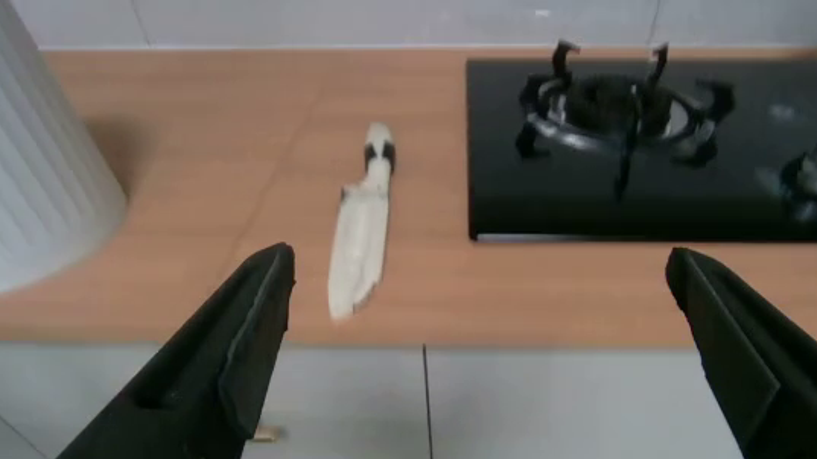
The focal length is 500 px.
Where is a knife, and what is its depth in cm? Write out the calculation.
Position in the image: (364, 207)
Opposite edges: (338, 219), (386, 225)
Size in the image = √((386 − 338)² + (225 − 219)²) = 48 px
Physical size ≈ 3.7 cm
Distance from the camera = focal length × physical size ÷ size in the image = 500 × 3.7 ÷ 48 = 38.5 cm
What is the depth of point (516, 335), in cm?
33.3
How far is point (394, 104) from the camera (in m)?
0.54
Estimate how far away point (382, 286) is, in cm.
36.0
